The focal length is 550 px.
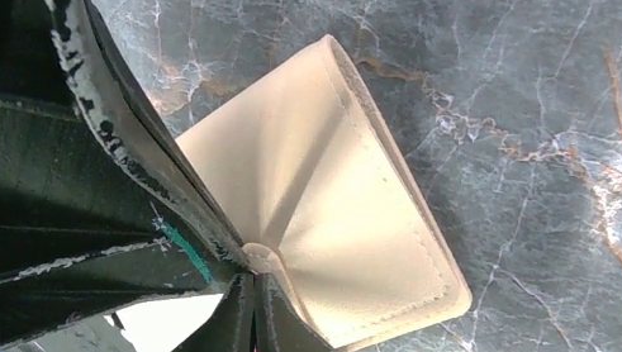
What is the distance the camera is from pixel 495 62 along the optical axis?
136 millimetres

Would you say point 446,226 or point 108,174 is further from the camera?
point 446,226

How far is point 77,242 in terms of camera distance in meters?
0.10

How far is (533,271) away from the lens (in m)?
0.14

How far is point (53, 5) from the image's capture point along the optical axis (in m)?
0.06

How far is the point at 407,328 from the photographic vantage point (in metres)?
0.14

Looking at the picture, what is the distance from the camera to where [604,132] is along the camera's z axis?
130 mm

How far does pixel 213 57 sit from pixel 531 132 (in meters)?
0.09

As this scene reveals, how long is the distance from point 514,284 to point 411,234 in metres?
0.03

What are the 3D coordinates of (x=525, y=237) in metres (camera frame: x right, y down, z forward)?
(0.053, 0.015, 0.139)

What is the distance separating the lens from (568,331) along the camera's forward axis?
0.456 ft

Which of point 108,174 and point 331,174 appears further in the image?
point 331,174

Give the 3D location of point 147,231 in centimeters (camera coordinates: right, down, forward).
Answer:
(-3.5, 1.2, 11.4)

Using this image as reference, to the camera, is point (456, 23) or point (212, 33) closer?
point (456, 23)

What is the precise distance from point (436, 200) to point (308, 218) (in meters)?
0.03

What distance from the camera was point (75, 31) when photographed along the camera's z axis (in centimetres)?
6.3

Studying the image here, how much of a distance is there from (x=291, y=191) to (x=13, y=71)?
0.09 metres

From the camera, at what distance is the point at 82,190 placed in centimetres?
9.8

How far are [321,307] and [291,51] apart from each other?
0.232ft

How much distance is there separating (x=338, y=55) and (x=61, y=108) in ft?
0.27

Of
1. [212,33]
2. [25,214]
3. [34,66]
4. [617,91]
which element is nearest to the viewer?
[34,66]

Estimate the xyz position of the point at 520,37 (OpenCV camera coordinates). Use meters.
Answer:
(0.048, -0.031, 0.133)

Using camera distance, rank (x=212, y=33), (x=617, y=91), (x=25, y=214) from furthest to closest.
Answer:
(x=212, y=33), (x=617, y=91), (x=25, y=214)
